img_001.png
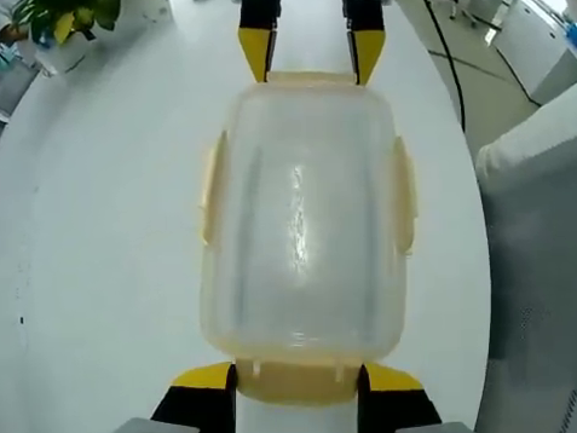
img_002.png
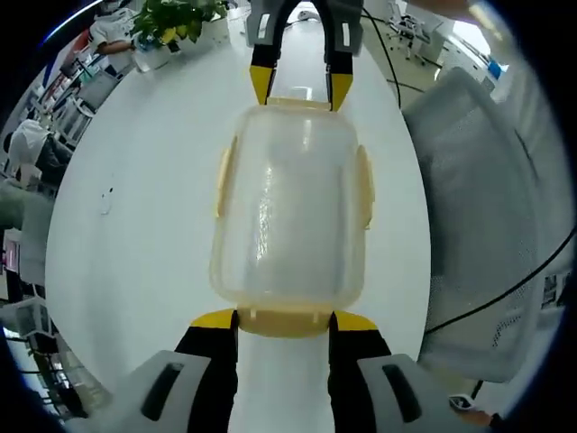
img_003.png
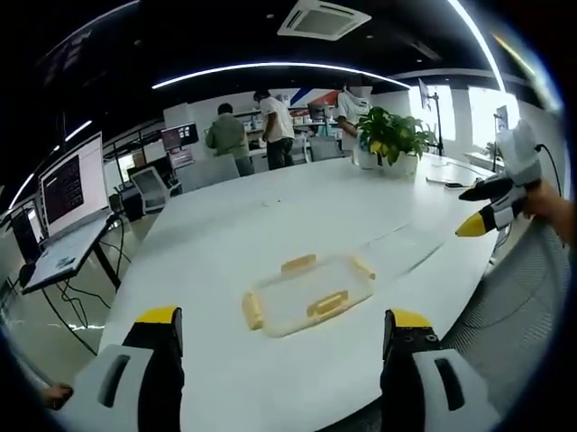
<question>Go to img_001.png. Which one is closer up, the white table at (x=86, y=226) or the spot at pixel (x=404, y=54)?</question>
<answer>The white table at (x=86, y=226).</answer>
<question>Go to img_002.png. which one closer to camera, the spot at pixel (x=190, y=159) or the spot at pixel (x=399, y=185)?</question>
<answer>The spot at pixel (x=399, y=185).</answer>
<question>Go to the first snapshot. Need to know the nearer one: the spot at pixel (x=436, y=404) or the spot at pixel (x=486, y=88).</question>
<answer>The spot at pixel (x=436, y=404).</answer>
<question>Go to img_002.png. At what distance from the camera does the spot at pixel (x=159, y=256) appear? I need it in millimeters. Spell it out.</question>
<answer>Two hundred thirty-five millimetres.</answer>
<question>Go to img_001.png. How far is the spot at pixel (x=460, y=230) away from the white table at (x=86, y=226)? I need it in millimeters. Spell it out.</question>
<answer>Three hundred ninety-three millimetres.</answer>
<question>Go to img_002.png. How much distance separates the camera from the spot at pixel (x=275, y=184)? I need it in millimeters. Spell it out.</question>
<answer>One hundred seventy-nine millimetres.</answer>
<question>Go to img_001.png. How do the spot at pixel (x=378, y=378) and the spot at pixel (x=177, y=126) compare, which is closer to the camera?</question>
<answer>The spot at pixel (x=378, y=378).</answer>
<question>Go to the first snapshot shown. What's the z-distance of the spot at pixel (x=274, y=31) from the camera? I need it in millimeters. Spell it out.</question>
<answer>One hundred thirty-three millimetres.</answer>
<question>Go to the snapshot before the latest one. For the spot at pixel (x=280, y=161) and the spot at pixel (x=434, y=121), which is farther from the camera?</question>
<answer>The spot at pixel (x=434, y=121).</answer>
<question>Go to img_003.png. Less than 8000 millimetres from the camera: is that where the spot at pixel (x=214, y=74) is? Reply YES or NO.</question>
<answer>YES.</answer>
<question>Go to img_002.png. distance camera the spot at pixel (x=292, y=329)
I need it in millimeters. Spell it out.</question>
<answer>One hundred fourteen millimetres.</answer>
